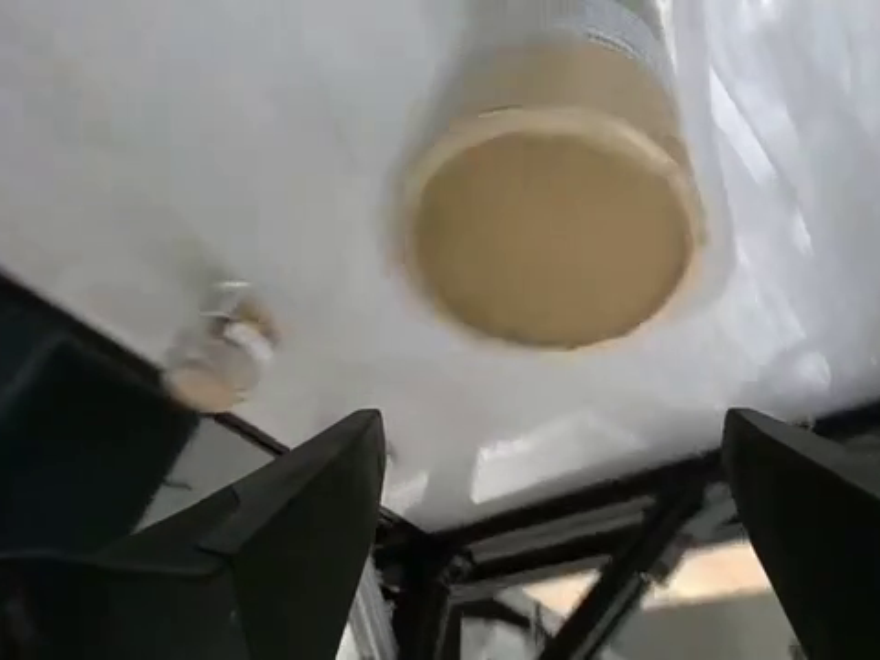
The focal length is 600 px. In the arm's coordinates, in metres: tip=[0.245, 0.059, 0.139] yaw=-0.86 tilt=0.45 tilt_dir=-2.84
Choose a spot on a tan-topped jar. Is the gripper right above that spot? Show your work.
Tan-topped jar: pixel (549, 220)
Going straight down, the gripper lands at: (578, 329)
Offset right in the image ≈ -0.007 m
Offset up in the image ≈ 0.027 m
Image right, in the arm's axes = (cos(yaw), sin(yaw)) = (cos(-0.86), sin(-0.86)) = (0.652, -0.758)
Image up, in the arm's axes = (-sin(yaw), cos(yaw)) = (0.758, 0.652)
Move = offset right × image right + offset up × image up = -0.007 × (0.652, -0.758) + 0.027 × (0.758, 0.652) = (0.016, 0.023) m
Target = tip + move = (0.245, 0.059) + (0.016, 0.023) = (0.261, 0.082) m
Length of the move = √(0.016² + 0.023²) = 0.028 m
Lined up (within 0.02 m)? 0.028 ≥ 0.02, so no
